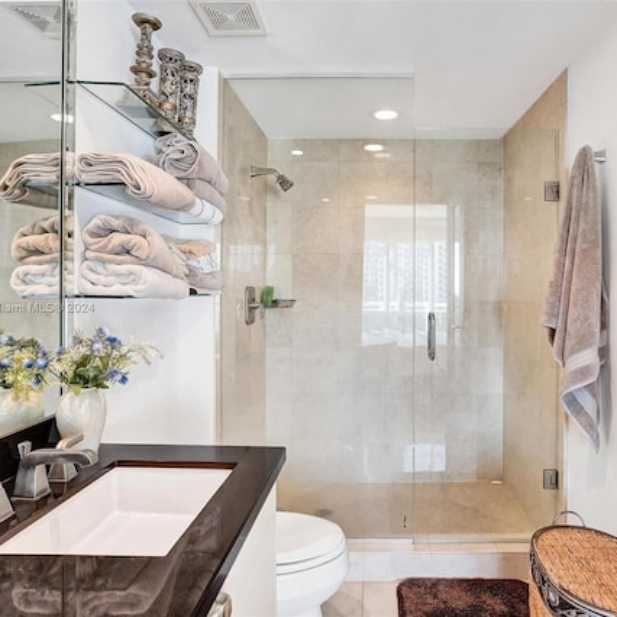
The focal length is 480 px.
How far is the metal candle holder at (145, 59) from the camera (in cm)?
159.3
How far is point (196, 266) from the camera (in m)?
1.734
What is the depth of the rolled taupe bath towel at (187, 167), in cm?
159.9
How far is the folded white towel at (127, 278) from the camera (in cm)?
134.5
